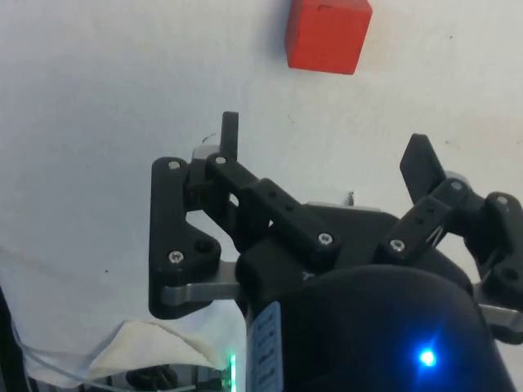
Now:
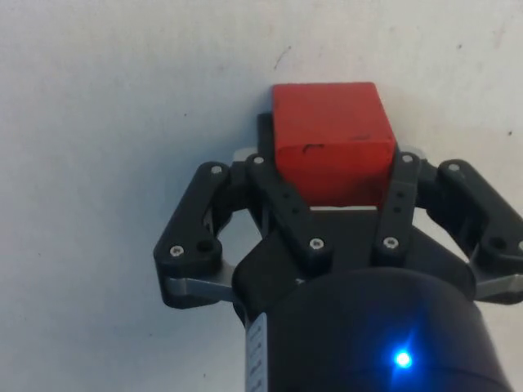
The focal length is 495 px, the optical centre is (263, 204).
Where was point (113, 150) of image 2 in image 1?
[191, 20]
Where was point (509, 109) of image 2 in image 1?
[451, 19]
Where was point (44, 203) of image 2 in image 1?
[131, 59]
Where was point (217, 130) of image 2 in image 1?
[264, 12]
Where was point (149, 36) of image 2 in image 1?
out of view
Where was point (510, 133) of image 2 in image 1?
[451, 37]
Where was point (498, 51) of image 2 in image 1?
out of view
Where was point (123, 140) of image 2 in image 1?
[199, 12]
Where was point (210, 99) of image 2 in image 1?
out of view
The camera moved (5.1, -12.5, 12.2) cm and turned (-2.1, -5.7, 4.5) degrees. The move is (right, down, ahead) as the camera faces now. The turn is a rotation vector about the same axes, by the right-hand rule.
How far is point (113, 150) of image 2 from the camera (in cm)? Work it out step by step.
In image 1: (191, 20)
Lens distortion: small
Corrected for the turn = (191, 20) rotated by (2.1, 5.7, -4.5) degrees = (225, 6)
Shift in y = 6 - 150 = -144 px
Pixels from centre = 6 - 204 = -198 px
Depth = (focal length × move down - pixels from centre × move ahead) / shift = (495 × (-12.5) - (-198) × 12.2) / (-144) = (-6187.5 - (-2415.6)) / (-144) = -3771.9 / (-144) = 26.2 cm
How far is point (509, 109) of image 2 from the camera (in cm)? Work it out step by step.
In image 1: (451, 19)
Lens distortion: small
Corrected for the turn = (451, 19) rotated by (2.1, 5.7, -4.5) degrees = (496, -28)
Shift in y = -28 - 109 = -137 px
Pixels from centre = -28 - 204 = -232 px
Depth = (focal length × move down - pixels from centre × move ahead) / shift = (495 × (-12.5) - (-232) × 12.2) / (-137) = (-6187.5 - (-2830.4)) / (-137) = -3357.1 / (-137) = 24.5 cm
